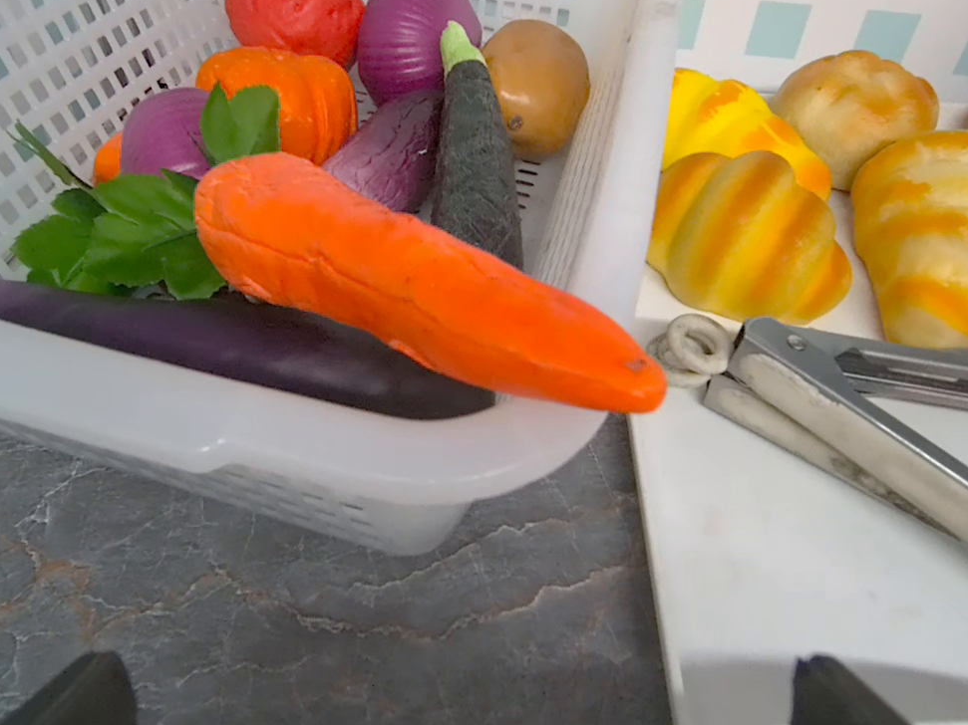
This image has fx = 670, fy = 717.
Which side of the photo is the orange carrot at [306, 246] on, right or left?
left
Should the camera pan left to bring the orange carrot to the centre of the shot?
yes
